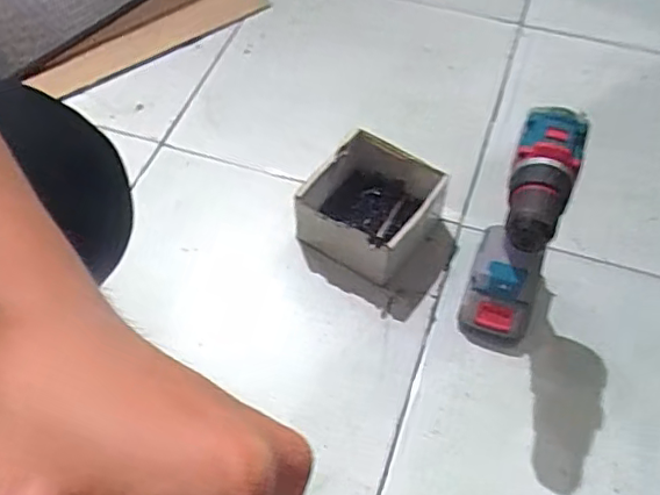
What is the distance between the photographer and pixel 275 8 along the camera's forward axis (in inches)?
41.79

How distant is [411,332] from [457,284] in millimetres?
82

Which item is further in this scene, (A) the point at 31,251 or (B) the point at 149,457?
(A) the point at 31,251

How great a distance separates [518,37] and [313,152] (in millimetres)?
371

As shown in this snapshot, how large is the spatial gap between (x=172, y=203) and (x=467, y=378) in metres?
0.45

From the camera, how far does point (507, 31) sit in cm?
101.2

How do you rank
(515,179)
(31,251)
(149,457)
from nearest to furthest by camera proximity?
1. (149,457)
2. (31,251)
3. (515,179)

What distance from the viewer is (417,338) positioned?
71.8 centimetres

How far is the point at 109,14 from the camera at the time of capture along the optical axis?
1027 mm

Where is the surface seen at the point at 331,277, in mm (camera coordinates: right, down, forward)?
(2, 34, 763)

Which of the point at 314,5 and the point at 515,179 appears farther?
the point at 314,5

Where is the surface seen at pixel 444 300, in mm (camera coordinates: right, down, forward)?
(128, 59, 740)

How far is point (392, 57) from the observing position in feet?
3.23

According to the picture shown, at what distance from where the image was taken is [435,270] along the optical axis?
76.0 cm

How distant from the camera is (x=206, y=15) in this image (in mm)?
1036

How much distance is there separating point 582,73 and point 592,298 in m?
0.38

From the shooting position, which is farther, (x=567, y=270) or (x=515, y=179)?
(x=567, y=270)

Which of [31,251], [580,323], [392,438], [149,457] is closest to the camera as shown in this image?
[149,457]

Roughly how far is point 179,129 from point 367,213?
29.7 centimetres

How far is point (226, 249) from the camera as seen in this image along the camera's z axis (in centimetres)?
84.1

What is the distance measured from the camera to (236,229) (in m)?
0.84

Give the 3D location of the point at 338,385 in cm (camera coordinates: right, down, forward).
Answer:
(0.9, 14.7, 70.3)

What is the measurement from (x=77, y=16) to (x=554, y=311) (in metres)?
0.77
